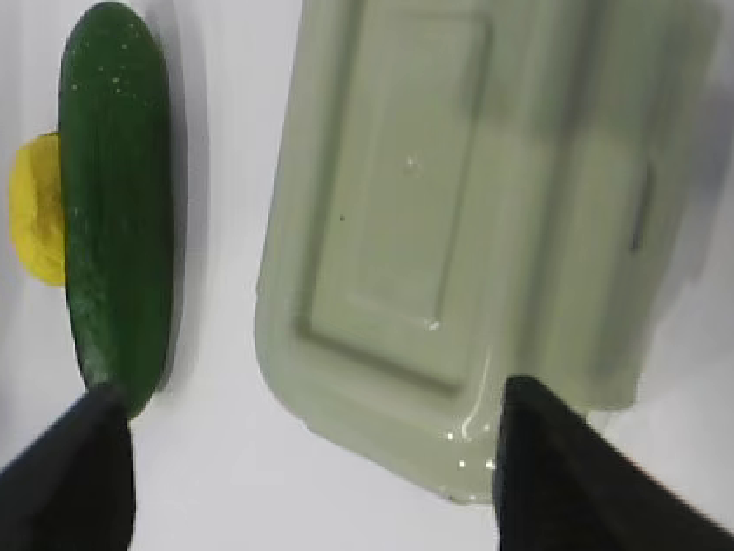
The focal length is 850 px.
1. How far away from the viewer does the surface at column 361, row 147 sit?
20.9 cm
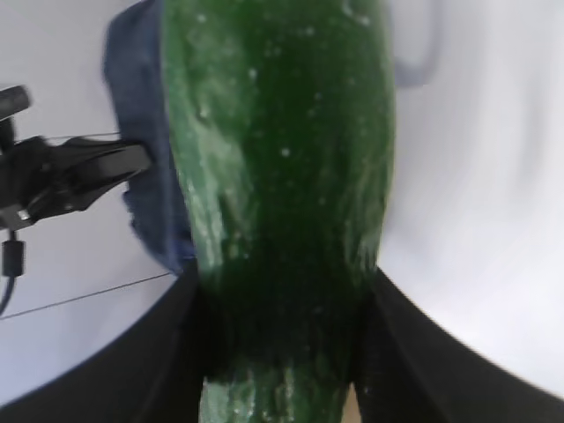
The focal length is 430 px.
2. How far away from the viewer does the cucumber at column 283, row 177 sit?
7.7 cm
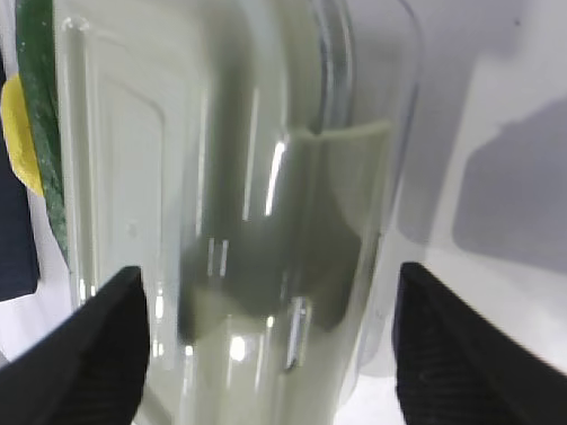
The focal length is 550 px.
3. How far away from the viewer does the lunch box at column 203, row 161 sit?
10.0 cm
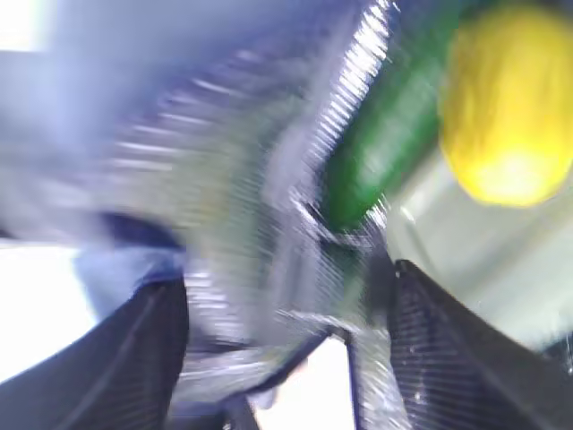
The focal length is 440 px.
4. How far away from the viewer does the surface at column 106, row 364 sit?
7.3 cm
